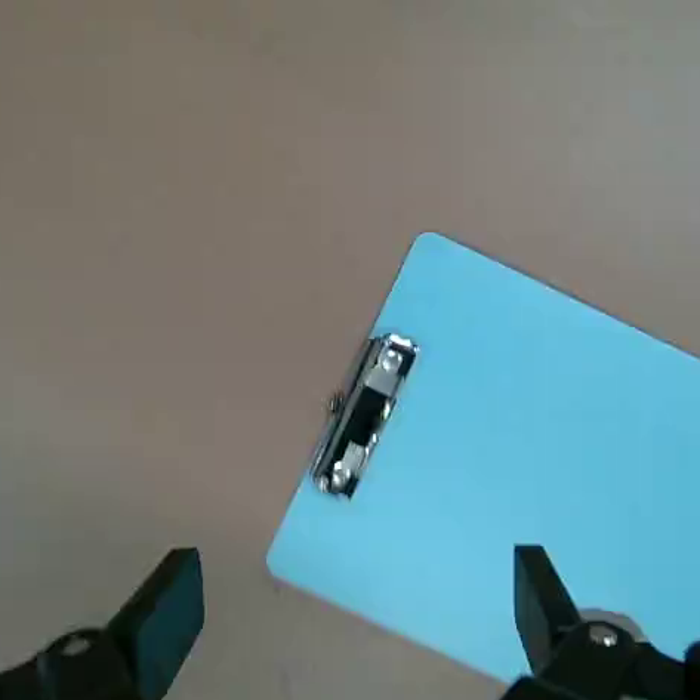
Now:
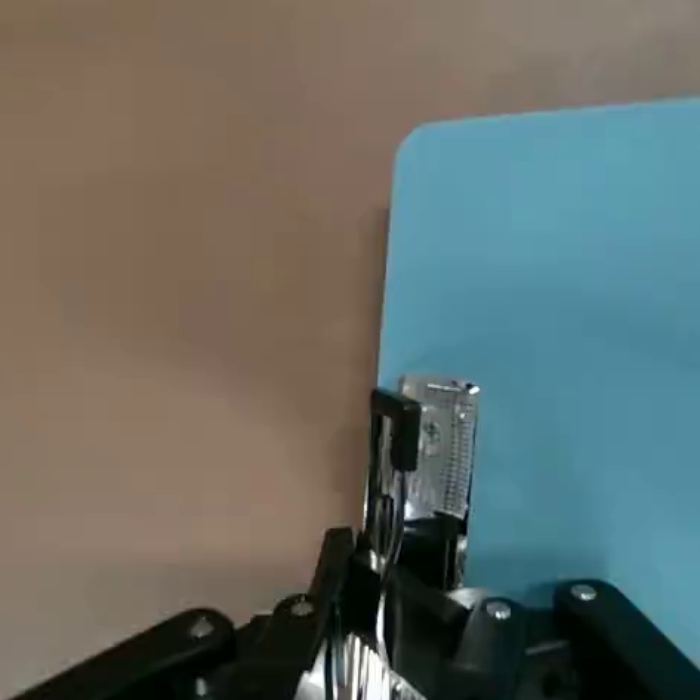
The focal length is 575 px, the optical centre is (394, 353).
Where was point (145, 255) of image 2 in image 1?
[211, 286]
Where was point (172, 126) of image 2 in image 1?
[251, 227]
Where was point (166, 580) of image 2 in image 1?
[154, 458]
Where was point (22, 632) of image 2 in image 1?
[57, 458]
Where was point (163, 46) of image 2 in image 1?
[263, 185]
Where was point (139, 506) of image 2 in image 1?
[155, 414]
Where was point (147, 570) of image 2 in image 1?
[145, 449]
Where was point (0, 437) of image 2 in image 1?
[88, 348]
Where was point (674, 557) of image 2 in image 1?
[419, 532]
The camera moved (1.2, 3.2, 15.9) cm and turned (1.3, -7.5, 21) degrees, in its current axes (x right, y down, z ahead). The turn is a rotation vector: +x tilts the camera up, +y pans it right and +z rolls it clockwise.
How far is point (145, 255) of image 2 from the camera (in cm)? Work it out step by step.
Same point in image 1: (211, 286)
Lens distortion: small
Without the rotation = (211, 286) rotated by (-1.3, 7.5, -21) degrees = (281, 355)
Shift in x = 281 - 145 = 136 px
Pixels from centre = 281 - 394 = -113 px
Depth = (focal length × move right - pixels from centre × move ahead) / shift = (575 × 1.2 - (-113) × 15.9) / 136 = (690 - (-1796.7)) / 136 = 2486.7 / 136 = 18.3 cm
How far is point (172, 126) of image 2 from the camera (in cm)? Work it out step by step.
Same point in image 1: (251, 227)
Lens distortion: small
Without the rotation = (251, 227) rotated by (-1.3, 7.5, -21) degrees = (296, 288)
Shift in y = 288 - 126 = 162 px
Pixels from centre = 288 - 353 = -65 px
Depth = (focal length × move down - pixels from centre × move ahead) / shift = (575 × 3.2 - (-65) × 15.9) / 162 = (1840 - (-1033.5)) / 162 = 2873.5 / 162 = 17.7 cm
